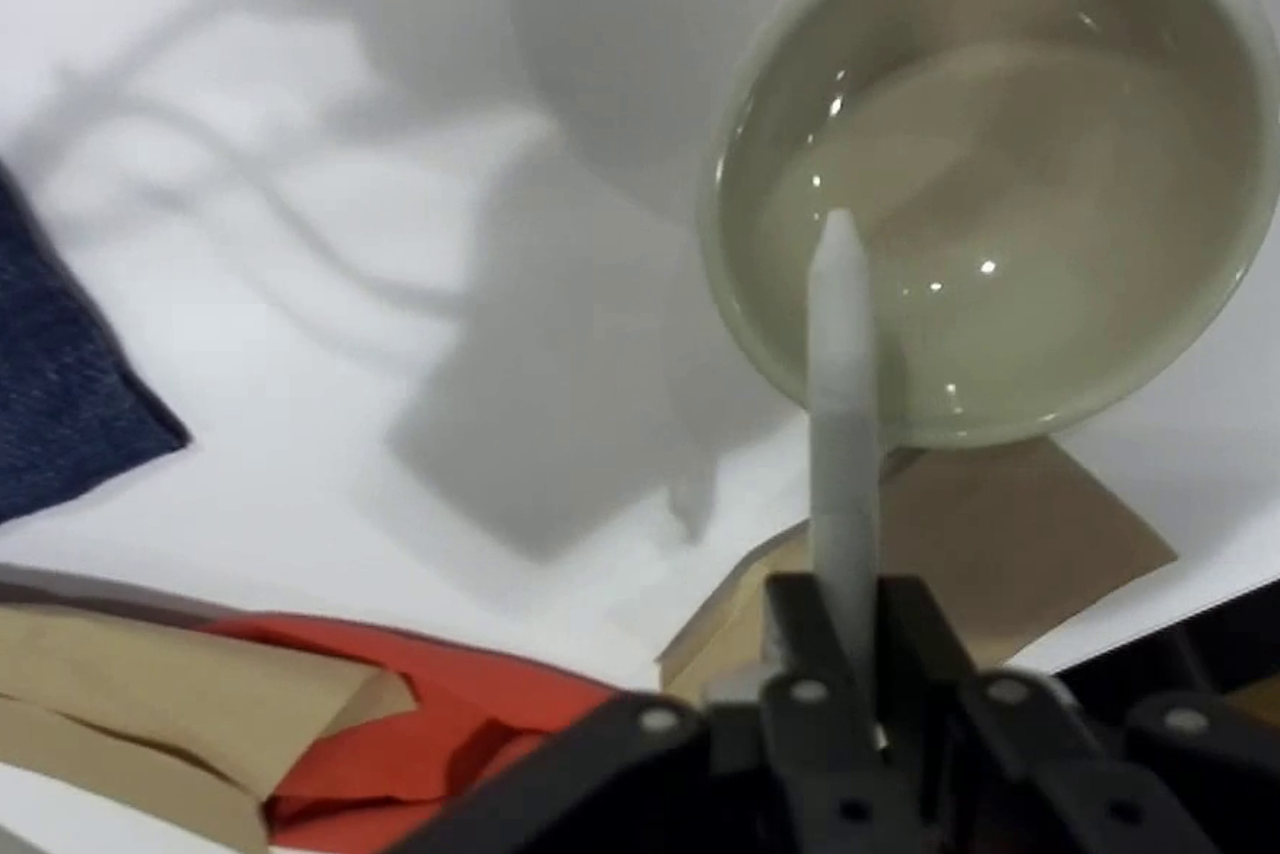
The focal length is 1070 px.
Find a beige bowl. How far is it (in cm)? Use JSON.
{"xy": [1039, 136], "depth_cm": 29.2}
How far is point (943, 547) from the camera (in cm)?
39.6
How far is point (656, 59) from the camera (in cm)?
29.7
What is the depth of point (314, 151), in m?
0.321
